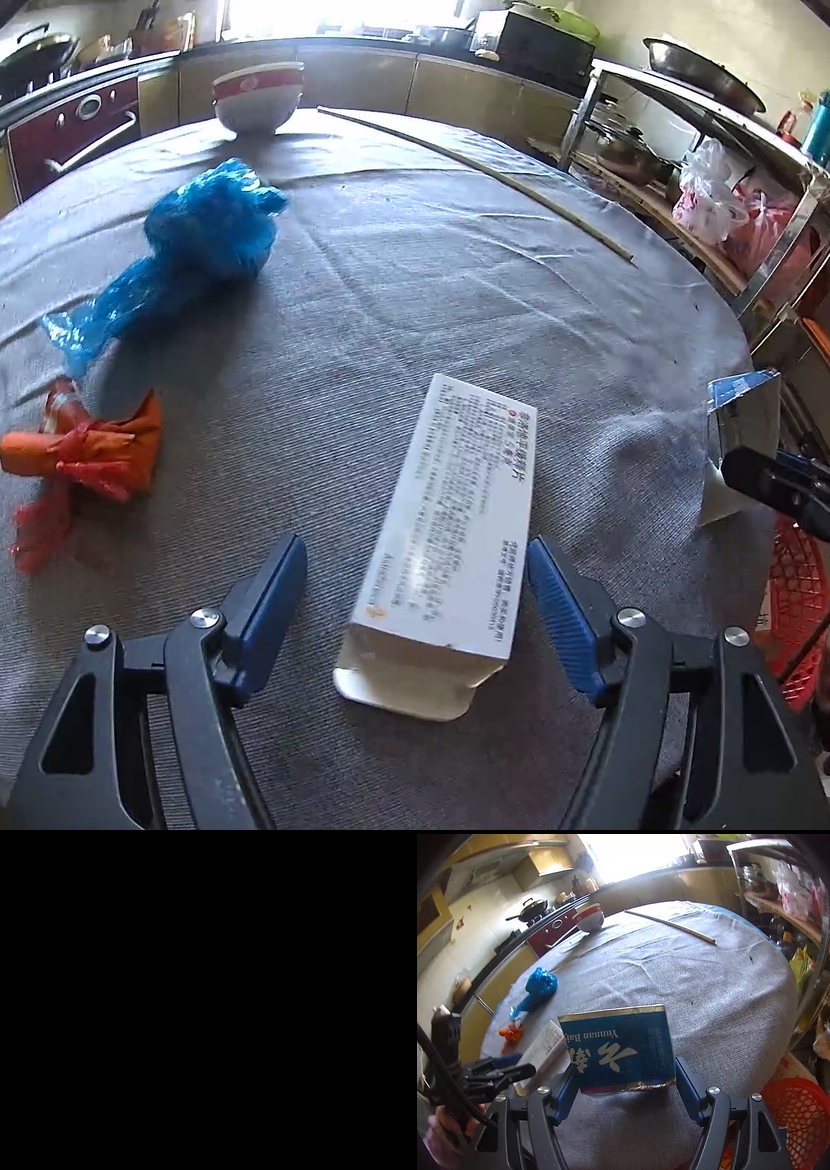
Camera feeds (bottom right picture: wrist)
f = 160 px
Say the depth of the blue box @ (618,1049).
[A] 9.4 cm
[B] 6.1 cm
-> [A]
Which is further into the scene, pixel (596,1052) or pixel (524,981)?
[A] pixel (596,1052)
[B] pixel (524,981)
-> [B]
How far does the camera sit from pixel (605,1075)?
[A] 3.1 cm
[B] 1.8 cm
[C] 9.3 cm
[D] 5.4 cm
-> [C]
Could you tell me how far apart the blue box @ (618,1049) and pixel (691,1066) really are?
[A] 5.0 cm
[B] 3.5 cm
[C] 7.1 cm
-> [C]
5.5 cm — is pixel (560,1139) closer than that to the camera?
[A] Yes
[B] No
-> [B]
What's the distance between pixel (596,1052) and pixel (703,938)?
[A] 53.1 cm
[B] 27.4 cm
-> [B]
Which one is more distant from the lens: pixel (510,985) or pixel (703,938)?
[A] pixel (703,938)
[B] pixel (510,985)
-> [B]
